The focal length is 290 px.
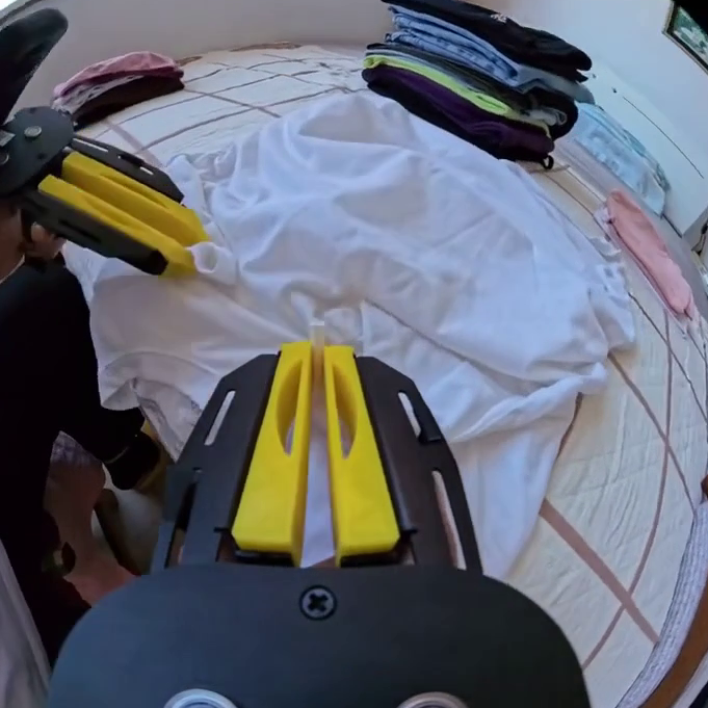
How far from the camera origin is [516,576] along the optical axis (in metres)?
0.134

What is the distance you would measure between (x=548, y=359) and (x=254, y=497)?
217 millimetres

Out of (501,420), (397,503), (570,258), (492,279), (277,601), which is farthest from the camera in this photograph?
(570,258)

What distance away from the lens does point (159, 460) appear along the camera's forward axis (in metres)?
0.537

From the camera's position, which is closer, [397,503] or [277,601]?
[277,601]

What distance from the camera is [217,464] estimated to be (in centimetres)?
6.8

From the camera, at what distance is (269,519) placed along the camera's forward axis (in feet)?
0.191

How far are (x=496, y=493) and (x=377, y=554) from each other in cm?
13.4

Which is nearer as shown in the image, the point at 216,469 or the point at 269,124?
the point at 216,469

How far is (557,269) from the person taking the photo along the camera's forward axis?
0.873ft

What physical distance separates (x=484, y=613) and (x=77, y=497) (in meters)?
0.567

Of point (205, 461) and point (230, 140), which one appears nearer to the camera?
point (205, 461)

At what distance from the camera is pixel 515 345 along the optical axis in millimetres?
192

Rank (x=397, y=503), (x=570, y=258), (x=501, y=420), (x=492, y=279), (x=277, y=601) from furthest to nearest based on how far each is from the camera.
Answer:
1. (x=570, y=258)
2. (x=492, y=279)
3. (x=501, y=420)
4. (x=397, y=503)
5. (x=277, y=601)

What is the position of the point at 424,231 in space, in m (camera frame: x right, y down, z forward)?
(0.061, -0.105, 0.237)

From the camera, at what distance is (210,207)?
210 millimetres

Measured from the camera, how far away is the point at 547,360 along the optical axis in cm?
19.3

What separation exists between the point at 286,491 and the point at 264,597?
28mm

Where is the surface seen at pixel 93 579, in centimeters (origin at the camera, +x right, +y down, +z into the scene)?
(-36.8, 31.4, 22.1)

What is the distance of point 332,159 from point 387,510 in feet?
0.975

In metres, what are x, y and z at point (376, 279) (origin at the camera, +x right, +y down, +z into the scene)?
(0.016, -0.051, 0.197)

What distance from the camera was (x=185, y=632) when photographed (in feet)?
0.100
